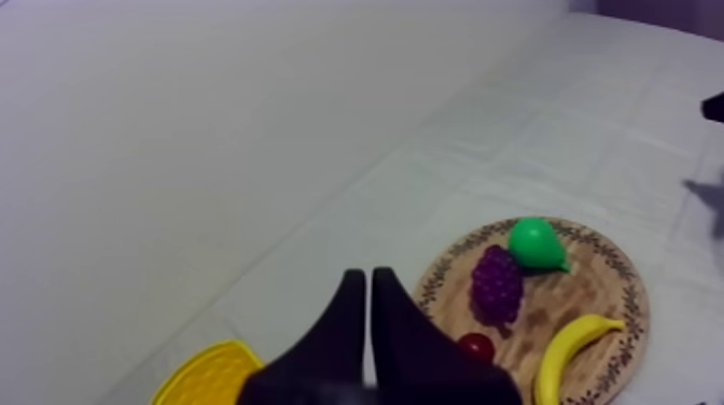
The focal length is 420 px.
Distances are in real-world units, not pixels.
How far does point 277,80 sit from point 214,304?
419 millimetres

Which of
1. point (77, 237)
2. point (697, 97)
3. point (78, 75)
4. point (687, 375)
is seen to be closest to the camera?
point (687, 375)

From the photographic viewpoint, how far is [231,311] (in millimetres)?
703

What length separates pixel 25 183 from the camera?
1.530 ft

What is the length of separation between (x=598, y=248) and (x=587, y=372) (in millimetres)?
195

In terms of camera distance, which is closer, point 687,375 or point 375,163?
point 687,375

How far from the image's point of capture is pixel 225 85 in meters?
0.623

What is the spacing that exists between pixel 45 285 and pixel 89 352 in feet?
0.490

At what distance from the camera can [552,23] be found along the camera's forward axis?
1.112m

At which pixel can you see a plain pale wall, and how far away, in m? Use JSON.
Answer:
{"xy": [162, 129], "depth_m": 0.583}

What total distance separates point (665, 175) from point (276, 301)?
0.704 meters

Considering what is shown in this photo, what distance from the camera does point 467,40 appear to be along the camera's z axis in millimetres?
910

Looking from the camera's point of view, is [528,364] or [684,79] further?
[684,79]

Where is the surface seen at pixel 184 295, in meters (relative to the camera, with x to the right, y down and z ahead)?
(-0.313, 0.160, 0.680)

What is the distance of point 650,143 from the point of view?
0.629 meters

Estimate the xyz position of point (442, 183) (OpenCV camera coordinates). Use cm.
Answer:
(14.7, -4.0, 75.1)

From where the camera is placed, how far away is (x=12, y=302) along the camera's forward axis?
0.482 m

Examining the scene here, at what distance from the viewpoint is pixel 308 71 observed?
701 mm
